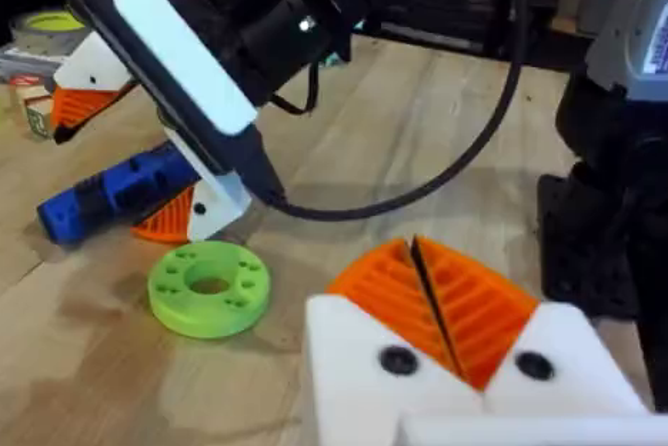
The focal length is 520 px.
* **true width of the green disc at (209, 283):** 3.3 in
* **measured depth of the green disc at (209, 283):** 15.6 in
